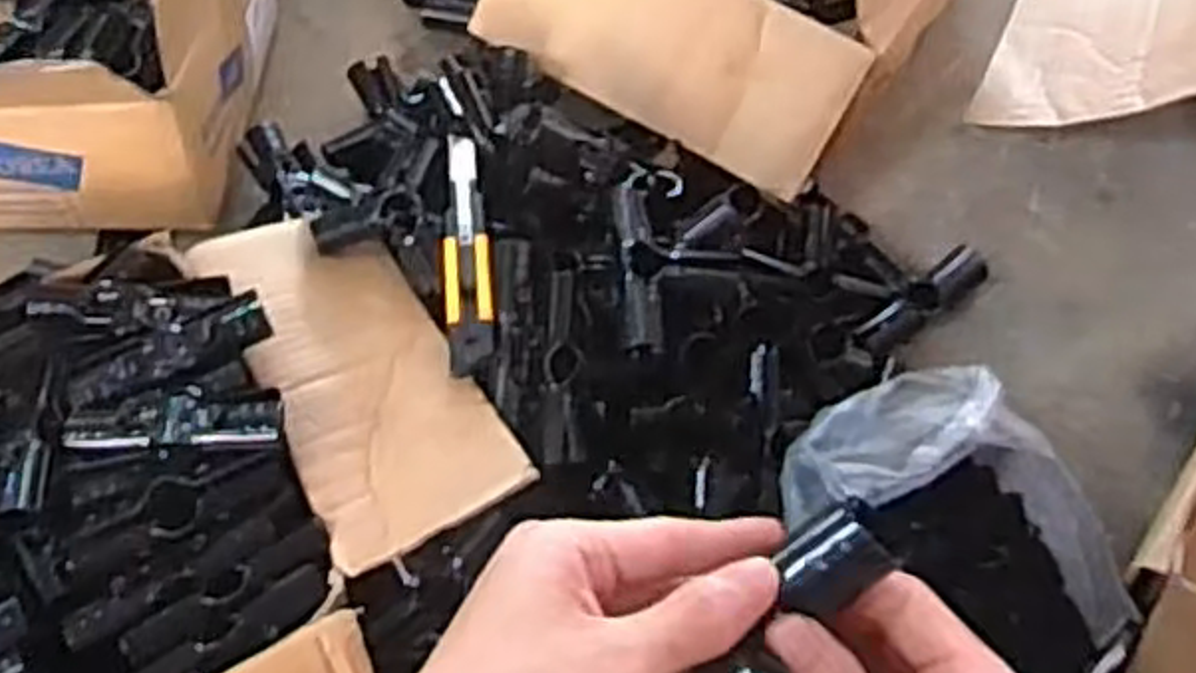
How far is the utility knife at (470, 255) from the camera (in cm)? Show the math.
Edge pixels: (455, 136), (477, 375)
Actual size parallel to the image plane ~ 16.9 cm
Size in pixels = sqrt((477 - 455)**2 + (375 - 136)**2) = 240 px
Focal length ~ 1250 px
Distance = focal length * actual size / size in pixels = 1250 * 16.9 / 240 = 88.0 cm
